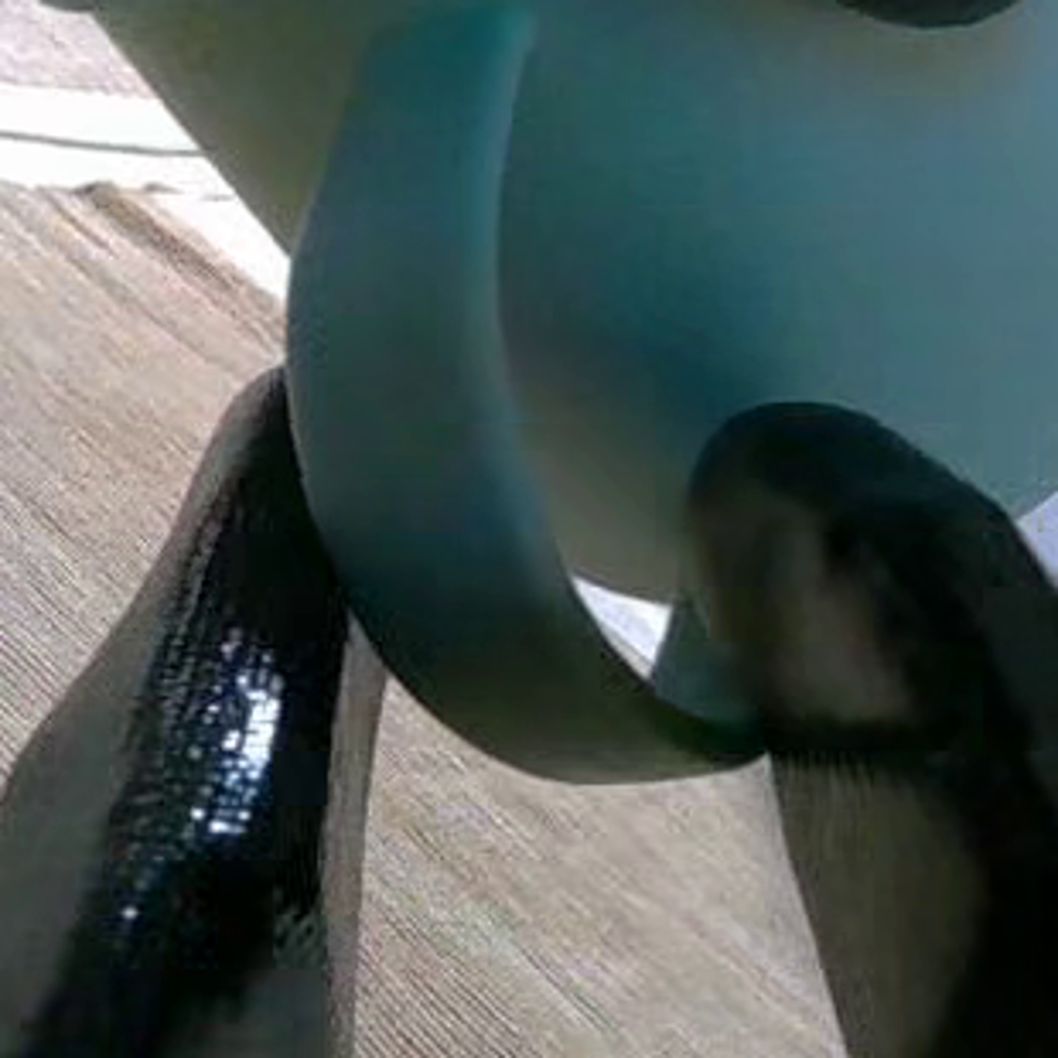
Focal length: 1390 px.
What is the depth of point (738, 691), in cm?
8.7
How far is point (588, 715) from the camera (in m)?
0.077
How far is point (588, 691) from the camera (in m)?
0.077
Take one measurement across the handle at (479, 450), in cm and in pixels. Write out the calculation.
Real span ≈ 4.3 cm
Edge pixels: (362, 81), (585, 780)
Apparent span = √((585 - 362)² + (780 - 81)²) = 734 px
